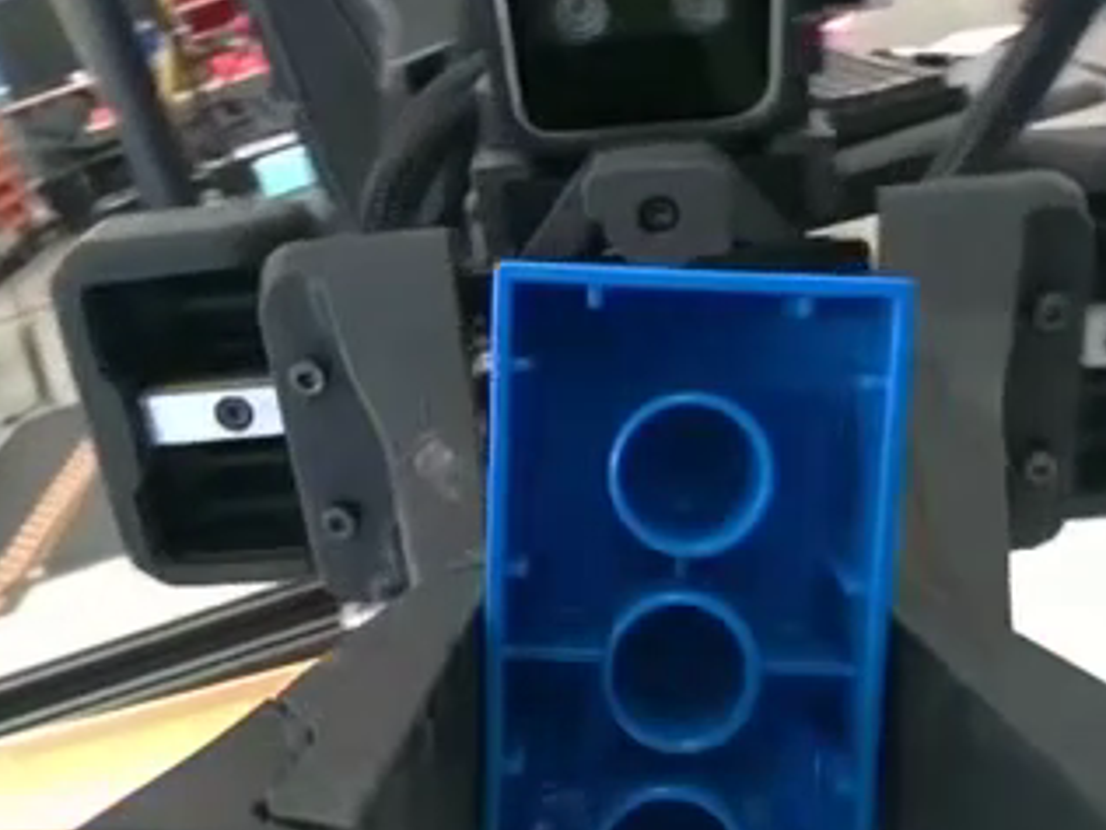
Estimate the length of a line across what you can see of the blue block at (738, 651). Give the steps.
Real size: about 3.1 cm
Edge pixels: (487, 643), (882, 656)
Apparent size = sqrt((882 - 487)^2 + (656 - 643)^2) = 395 px
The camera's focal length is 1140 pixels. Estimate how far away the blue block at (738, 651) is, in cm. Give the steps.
Depth = focal length * real size / apparent size = 1140 * 3.1 / 395 = 8.9 cm
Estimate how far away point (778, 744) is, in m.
0.090
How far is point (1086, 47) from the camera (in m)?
0.482
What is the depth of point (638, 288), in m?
0.086
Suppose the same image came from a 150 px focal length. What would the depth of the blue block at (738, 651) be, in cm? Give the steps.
Depth = focal length * real size / apparent size = 150 * 3.1 / 395 = 1.2 cm
